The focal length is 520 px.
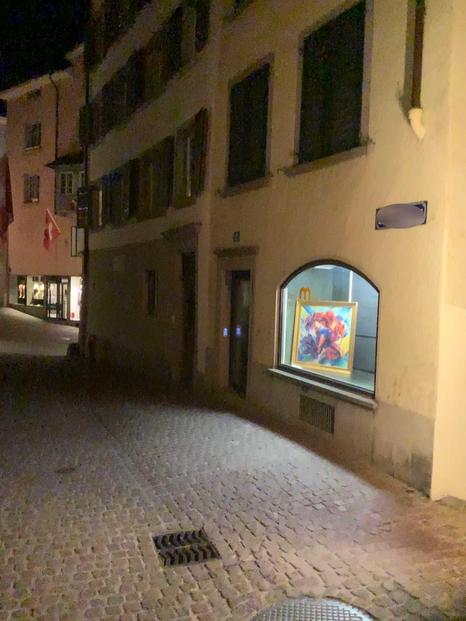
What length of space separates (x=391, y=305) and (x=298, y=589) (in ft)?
8.63

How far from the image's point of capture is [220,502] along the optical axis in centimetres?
430

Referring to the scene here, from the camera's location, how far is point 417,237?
462 cm

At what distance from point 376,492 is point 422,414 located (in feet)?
2.64

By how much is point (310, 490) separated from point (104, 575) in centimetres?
202

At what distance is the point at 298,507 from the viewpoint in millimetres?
4203

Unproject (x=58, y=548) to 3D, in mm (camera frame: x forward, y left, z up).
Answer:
(3484, 1173, -1651)

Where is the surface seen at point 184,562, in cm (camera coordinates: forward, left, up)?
(337, 31, -169)

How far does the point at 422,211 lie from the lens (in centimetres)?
458

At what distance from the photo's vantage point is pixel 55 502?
13.8 ft

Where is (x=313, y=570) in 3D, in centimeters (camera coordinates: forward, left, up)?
(324, -51, -167)

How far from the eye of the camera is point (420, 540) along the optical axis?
12.1ft

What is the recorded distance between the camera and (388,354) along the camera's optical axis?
15.8ft

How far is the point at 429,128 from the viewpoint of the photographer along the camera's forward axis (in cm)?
451

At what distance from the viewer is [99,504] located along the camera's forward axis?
421cm
